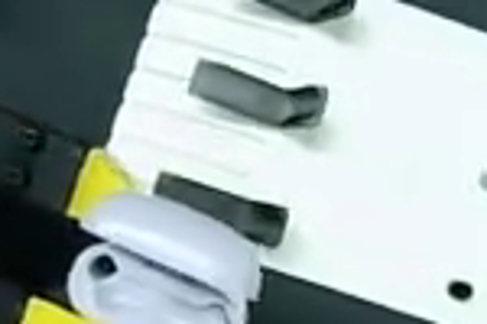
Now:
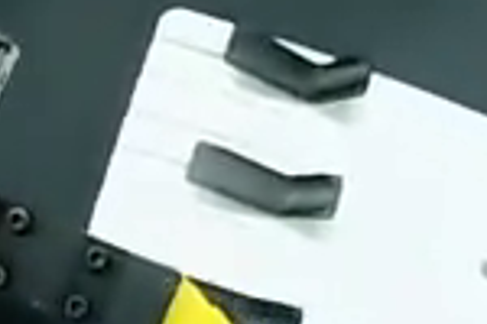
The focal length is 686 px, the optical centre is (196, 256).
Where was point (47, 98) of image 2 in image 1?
[70, 28]
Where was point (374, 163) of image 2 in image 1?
[373, 80]
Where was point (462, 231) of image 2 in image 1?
[460, 144]
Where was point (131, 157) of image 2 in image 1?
[146, 76]
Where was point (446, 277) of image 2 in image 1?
[441, 187]
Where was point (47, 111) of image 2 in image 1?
[75, 39]
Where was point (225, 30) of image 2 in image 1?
out of view
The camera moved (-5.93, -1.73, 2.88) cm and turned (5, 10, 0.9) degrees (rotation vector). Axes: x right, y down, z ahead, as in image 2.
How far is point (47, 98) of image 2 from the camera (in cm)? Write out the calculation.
Match in image 1: (70, 28)
Lens distortion: too large to triangulate
Depth ≈ 33.6 cm
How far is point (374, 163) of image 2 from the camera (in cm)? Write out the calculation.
Match in image 1: (373, 80)
Lens distortion: too large to triangulate
Depth ≈ 33.4 cm
